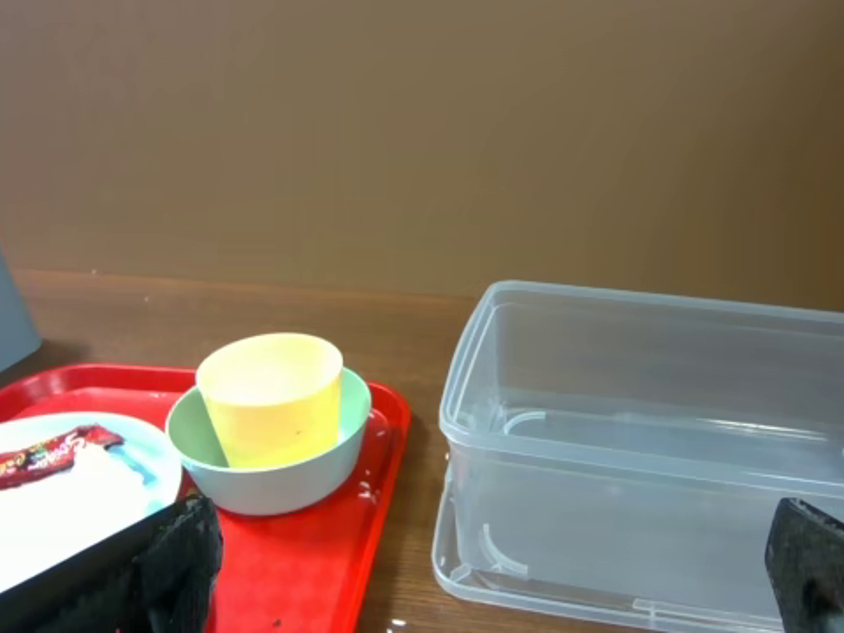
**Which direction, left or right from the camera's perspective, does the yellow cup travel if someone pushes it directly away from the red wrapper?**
right

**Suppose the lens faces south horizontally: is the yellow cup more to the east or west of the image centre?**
east

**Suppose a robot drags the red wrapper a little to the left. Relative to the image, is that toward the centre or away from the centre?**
away from the centre

